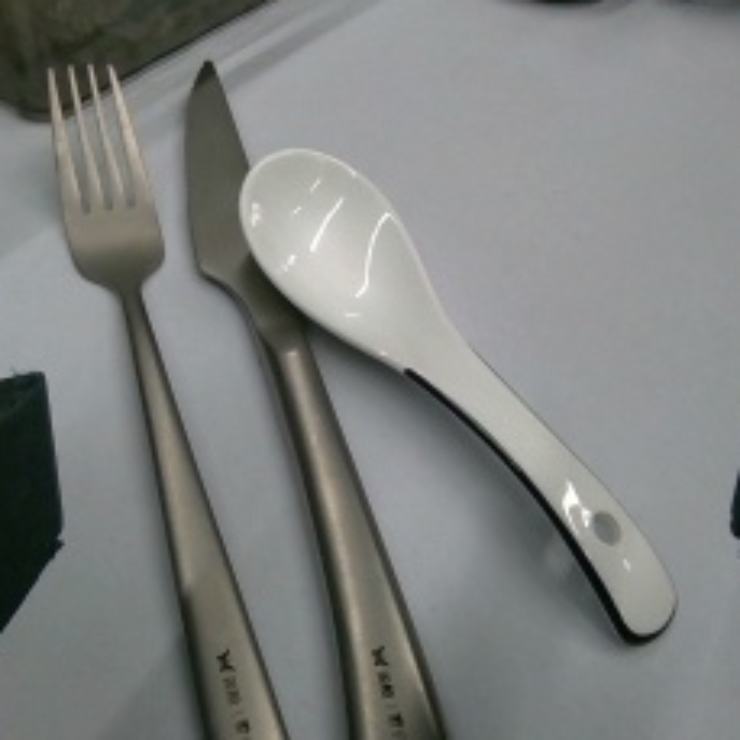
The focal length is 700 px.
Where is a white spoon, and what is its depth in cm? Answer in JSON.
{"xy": [331, 243], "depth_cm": 17.1}
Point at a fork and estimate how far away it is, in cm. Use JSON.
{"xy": [111, 214], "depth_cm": 18.6}
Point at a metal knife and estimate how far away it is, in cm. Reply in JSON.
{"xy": [386, 683], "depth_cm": 11.8}
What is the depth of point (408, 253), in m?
0.178
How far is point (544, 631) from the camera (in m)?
0.132
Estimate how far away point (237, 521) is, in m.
0.140
